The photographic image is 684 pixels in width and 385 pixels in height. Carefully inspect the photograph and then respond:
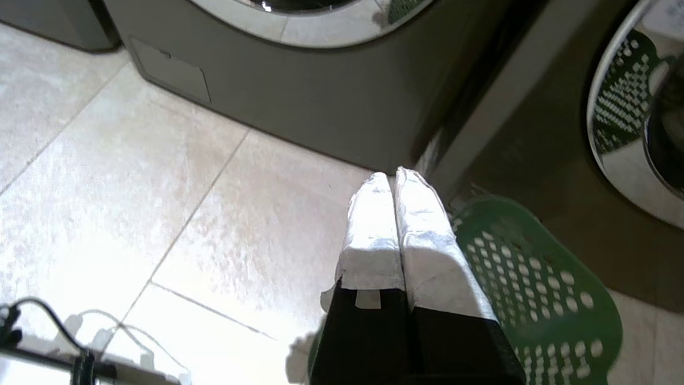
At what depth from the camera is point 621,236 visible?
0.673 metres

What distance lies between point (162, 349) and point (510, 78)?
0.722 metres

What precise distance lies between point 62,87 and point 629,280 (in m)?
1.300

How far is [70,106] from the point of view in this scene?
2.913ft

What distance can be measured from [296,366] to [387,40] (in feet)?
1.886

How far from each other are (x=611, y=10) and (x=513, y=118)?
0.201 metres

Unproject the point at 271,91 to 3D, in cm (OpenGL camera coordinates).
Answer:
(-13.7, 19.4, -77.2)

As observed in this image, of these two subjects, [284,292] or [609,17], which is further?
[284,292]

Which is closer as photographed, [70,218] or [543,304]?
[543,304]

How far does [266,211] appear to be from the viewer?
2.751ft

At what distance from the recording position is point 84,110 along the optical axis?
2.913 feet

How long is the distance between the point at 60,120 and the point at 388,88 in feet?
2.340

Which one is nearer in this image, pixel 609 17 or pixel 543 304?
pixel 609 17

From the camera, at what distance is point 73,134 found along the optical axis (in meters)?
0.859

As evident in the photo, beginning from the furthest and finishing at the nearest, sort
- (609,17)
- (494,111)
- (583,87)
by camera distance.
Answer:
(494,111) > (583,87) > (609,17)

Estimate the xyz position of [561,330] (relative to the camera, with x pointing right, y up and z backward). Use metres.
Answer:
(0.347, -0.219, -0.602)

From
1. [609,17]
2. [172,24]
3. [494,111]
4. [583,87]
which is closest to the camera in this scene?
[609,17]

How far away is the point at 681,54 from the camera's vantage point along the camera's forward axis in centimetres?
39.8

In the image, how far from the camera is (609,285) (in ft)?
2.738

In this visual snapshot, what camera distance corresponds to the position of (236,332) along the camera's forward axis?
727 millimetres

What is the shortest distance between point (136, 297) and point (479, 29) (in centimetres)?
72.7

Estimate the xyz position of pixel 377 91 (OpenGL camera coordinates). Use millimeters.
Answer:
(60, 172, -675)

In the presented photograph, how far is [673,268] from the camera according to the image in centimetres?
70.1
